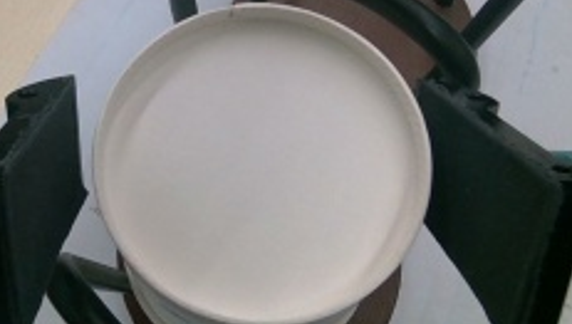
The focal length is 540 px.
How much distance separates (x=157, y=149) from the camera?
0.270 feet

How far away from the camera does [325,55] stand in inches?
3.43

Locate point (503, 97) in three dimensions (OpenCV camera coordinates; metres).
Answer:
(0.092, -0.029, 0.247)

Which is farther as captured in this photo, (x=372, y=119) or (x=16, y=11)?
(x=16, y=11)

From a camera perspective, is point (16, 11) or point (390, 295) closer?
point (390, 295)

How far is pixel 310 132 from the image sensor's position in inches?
3.36

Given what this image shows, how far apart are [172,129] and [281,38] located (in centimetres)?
2.3

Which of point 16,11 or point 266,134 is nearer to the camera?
point 266,134

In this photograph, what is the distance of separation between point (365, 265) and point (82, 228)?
0.167m

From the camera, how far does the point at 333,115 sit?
8.6 centimetres

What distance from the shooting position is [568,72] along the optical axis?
0.253m

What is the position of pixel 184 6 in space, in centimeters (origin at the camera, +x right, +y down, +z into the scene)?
(-2.4, -3.7, 12.2)

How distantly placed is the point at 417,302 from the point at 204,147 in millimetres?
159

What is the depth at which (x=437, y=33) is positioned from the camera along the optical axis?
0.096 meters

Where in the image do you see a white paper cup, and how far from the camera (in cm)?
[263,171], 8.4 cm

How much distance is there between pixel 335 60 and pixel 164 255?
4.0 centimetres

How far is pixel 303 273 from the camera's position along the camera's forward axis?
0.080 meters

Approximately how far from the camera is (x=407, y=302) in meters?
0.219
